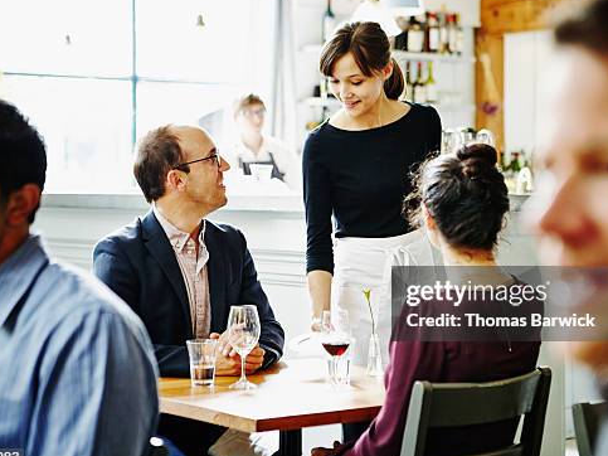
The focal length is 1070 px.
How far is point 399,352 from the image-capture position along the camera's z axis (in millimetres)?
2136

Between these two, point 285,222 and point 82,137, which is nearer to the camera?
point 285,222

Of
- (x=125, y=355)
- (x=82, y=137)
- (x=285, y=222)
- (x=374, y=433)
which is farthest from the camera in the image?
(x=82, y=137)

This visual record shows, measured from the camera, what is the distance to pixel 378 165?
3042mm

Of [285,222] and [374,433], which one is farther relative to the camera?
[285,222]

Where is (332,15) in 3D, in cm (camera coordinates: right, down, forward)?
(22, -161, 813)

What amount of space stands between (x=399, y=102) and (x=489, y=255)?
98 centimetres

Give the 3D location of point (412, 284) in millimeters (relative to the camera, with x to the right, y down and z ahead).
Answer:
(296, 153, 2931)

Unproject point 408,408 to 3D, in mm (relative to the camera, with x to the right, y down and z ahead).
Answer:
(206, 356, 2110)

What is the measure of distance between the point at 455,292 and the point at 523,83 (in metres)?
7.04

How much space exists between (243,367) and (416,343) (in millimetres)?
483

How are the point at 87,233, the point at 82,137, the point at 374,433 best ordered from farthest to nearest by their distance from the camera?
the point at 82,137 → the point at 87,233 → the point at 374,433

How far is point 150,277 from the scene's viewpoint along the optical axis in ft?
8.90

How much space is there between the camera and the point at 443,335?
7.08ft

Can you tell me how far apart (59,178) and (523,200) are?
457 cm

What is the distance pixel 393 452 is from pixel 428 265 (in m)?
1.06

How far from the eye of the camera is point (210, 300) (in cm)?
281

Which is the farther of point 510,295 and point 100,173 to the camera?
point 100,173

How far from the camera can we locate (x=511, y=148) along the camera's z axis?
904 cm

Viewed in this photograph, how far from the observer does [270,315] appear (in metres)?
2.94

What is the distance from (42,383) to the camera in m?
1.42

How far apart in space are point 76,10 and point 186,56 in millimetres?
963

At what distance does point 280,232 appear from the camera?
13.6 feet
